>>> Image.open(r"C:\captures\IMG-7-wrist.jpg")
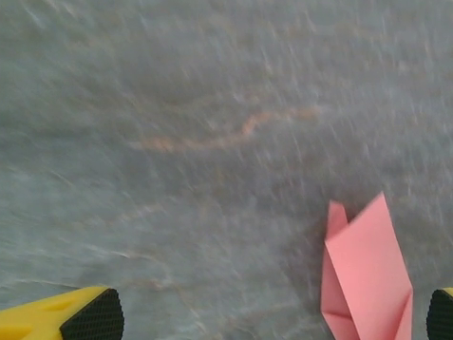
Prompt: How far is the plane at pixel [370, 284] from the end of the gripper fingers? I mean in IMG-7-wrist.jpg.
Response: 259 mm

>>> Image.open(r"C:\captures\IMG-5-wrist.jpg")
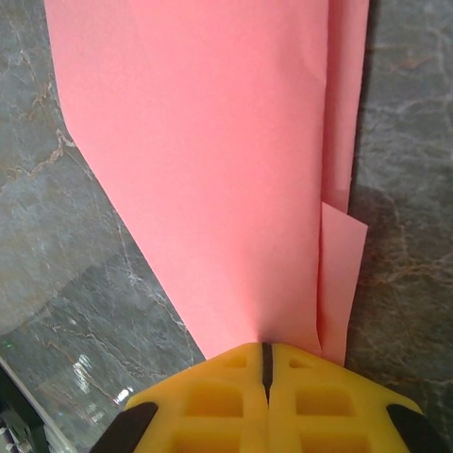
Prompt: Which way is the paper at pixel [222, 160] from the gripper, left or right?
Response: Left

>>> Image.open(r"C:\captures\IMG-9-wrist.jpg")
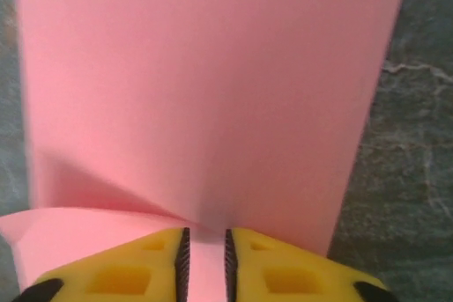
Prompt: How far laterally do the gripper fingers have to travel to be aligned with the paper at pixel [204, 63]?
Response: Left: 1 mm

